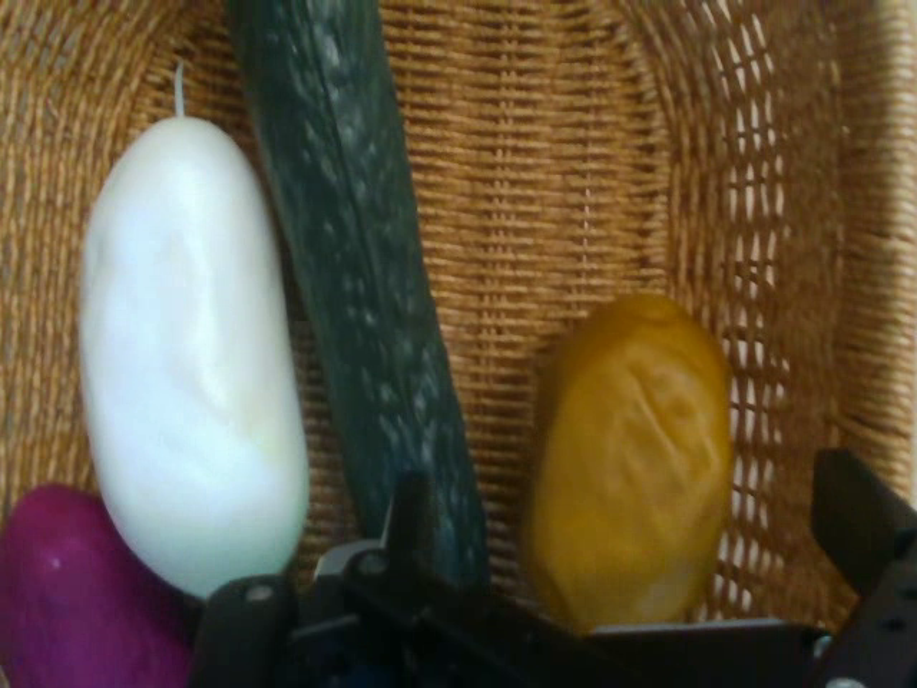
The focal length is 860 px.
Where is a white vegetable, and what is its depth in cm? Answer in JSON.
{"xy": [186, 387], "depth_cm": 21.7}
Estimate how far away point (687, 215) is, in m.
0.27
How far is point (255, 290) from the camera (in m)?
0.23
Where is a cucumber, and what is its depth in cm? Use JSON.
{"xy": [367, 314], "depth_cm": 22.7}
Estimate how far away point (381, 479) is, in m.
0.23
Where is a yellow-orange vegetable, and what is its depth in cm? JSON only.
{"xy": [632, 452], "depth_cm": 22.2}
